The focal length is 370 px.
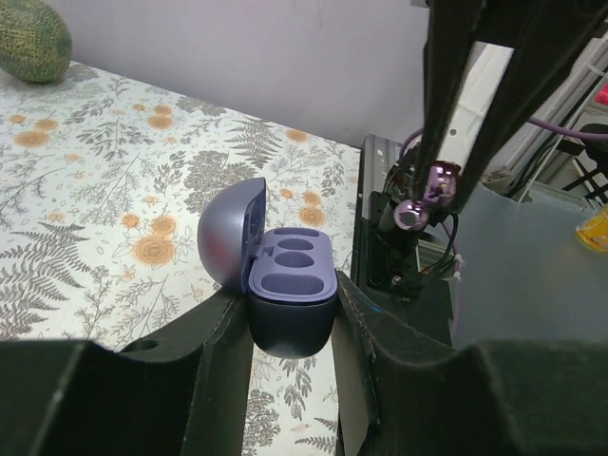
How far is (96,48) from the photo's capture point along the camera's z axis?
2.326 ft

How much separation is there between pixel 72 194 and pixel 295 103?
0.431 metres

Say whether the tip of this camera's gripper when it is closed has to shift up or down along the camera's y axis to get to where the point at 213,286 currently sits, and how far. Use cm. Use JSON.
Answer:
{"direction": "down", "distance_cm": 4.3}

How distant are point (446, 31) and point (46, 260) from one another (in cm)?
42.1

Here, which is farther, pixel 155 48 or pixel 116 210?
pixel 155 48

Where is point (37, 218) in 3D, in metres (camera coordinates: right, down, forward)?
(-0.296, -0.014, 0.422)

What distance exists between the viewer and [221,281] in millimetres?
108

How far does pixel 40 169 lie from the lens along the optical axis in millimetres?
476

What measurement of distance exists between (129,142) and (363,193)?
37.1 cm

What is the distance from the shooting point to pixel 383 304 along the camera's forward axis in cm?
46.0

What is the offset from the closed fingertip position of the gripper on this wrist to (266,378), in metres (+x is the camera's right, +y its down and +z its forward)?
(-0.027, 0.123, 0.207)

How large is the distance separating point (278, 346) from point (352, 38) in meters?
0.644

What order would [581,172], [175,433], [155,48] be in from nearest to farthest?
[175,433], [155,48], [581,172]

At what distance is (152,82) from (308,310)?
76.5cm

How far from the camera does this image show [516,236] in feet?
2.088

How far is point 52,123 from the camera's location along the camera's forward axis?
0.546 meters

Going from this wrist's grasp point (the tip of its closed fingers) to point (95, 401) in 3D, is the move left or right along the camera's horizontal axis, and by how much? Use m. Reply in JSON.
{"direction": "left", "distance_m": 0.019}

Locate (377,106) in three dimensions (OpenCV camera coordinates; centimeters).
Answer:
(15.4, -23.7, 70.6)

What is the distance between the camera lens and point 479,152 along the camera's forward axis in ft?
0.447

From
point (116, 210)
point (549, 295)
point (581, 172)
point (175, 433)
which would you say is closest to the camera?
point (175, 433)

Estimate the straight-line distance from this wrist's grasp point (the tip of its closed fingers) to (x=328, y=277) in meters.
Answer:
0.037

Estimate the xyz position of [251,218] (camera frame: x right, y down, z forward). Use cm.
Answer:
(-1.4, -0.4, 11.5)

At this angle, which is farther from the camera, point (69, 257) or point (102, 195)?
point (102, 195)

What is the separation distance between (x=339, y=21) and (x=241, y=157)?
0.921 feet

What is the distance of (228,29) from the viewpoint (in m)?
0.650

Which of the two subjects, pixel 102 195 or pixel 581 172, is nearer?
pixel 102 195

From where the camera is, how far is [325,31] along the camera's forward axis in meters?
0.630
